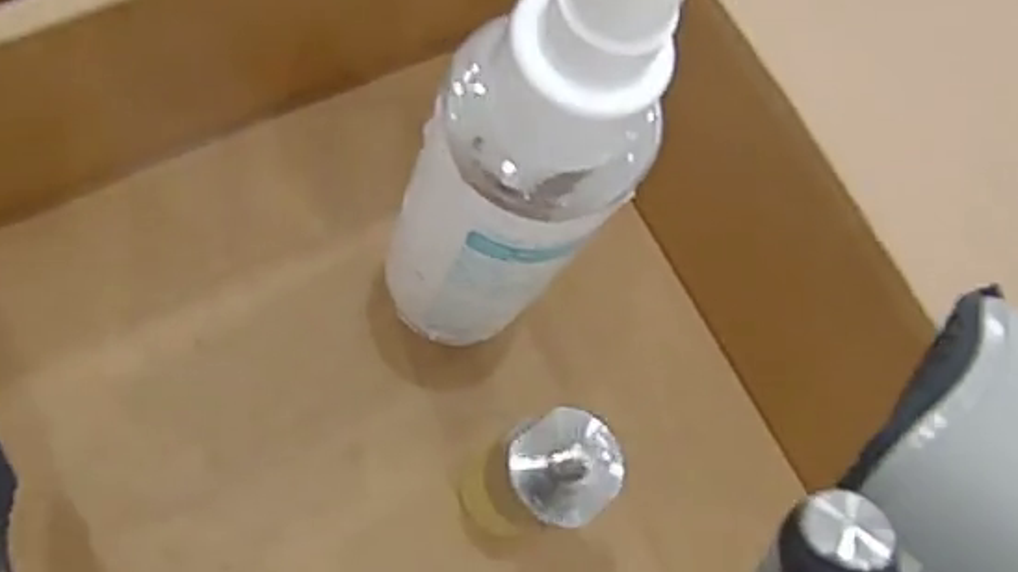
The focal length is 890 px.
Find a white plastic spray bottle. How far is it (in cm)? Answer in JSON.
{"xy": [545, 127], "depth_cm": 13.9}
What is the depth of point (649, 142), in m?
0.147
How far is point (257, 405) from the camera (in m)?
0.226
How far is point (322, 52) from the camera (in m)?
0.236
